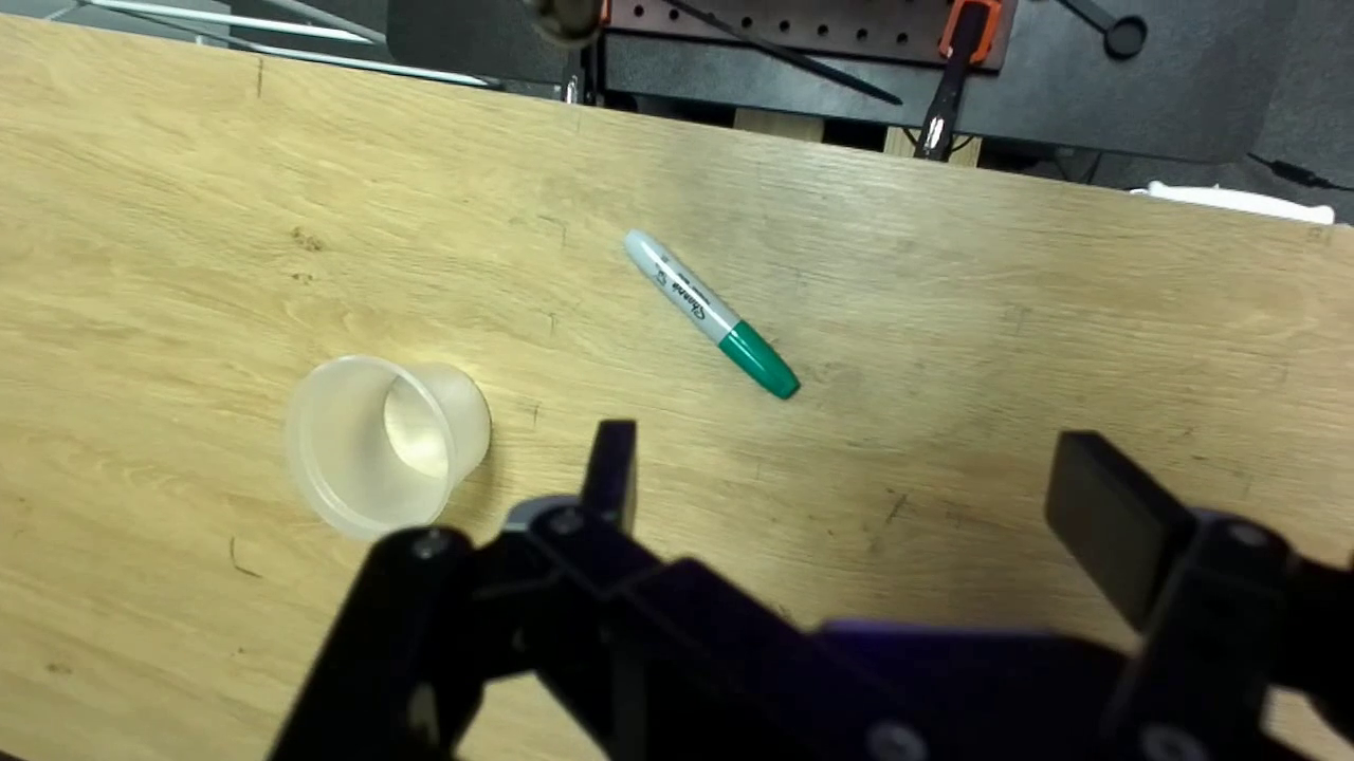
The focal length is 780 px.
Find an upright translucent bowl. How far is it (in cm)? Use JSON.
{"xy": [355, 455], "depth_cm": 52.1}
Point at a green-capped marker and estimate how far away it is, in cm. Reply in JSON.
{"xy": [710, 314], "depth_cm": 46.6}
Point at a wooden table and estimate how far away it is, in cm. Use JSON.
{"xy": [1058, 316], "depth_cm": 42.9}
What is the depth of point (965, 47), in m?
0.482
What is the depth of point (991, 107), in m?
0.493
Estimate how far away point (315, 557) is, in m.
0.585
